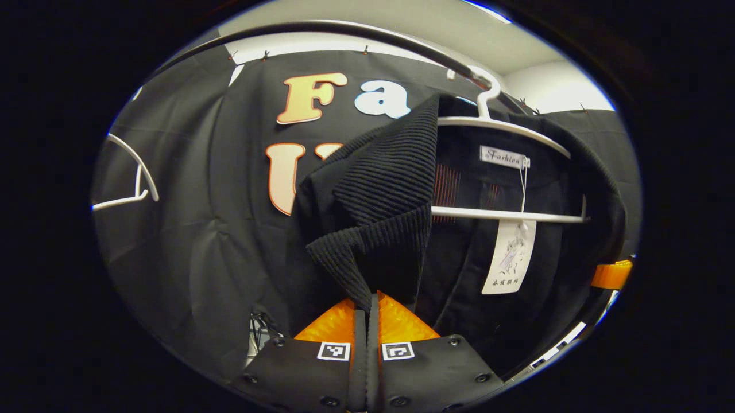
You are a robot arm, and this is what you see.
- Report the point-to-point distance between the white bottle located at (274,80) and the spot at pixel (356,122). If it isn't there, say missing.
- missing
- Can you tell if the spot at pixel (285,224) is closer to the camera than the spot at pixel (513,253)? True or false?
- false
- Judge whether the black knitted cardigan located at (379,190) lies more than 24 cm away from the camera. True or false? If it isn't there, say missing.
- false
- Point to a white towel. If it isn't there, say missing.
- missing
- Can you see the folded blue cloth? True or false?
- false
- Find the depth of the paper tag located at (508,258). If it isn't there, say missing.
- roughly 13.7 cm
